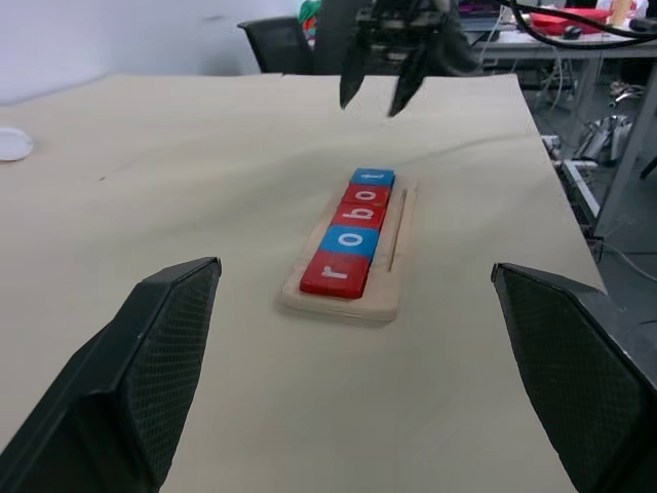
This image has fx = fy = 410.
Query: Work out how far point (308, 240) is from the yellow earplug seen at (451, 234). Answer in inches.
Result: I don't see a yellow earplug.
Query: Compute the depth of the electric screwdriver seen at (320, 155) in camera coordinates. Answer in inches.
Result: No electric screwdriver in view, so I can't say.
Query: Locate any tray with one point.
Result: (385, 300)
